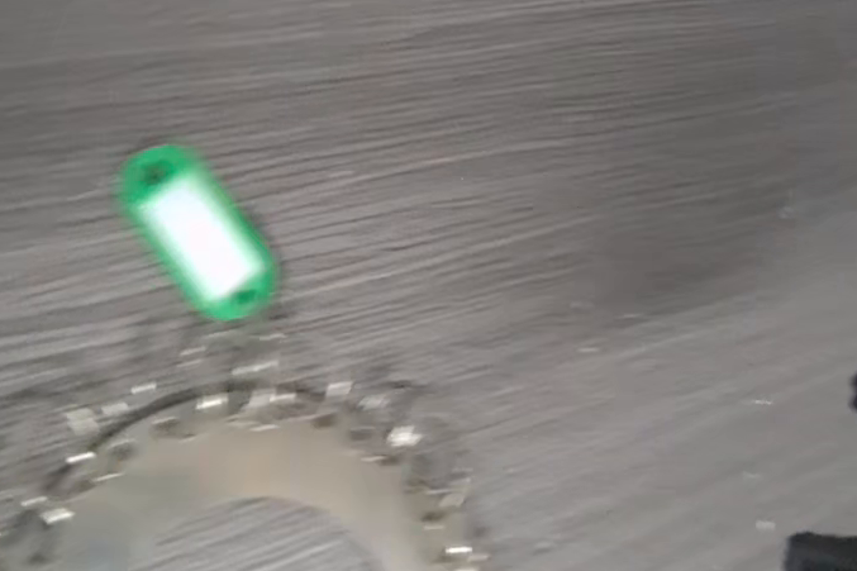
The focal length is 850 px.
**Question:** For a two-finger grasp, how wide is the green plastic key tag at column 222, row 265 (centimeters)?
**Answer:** roughly 2.4 centimeters

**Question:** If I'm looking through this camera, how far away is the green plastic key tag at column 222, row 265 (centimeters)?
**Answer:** roughly 22.4 centimeters

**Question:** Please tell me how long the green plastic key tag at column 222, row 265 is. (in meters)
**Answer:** roughly 0.049 meters

